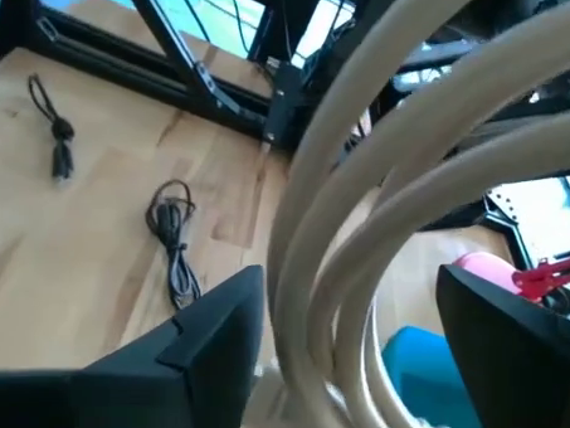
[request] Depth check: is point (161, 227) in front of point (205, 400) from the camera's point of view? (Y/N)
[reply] N
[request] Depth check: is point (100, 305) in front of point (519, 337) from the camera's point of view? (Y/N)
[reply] N
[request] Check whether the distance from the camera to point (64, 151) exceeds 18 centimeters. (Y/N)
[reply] Y
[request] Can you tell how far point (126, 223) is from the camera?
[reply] 41.1 centimeters
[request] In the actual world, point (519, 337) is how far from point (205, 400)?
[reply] 5.4 centimeters
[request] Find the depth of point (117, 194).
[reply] 42.9 centimeters
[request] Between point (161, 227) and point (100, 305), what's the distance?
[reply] 9.3 centimeters
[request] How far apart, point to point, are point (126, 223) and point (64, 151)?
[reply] 9.7 centimeters
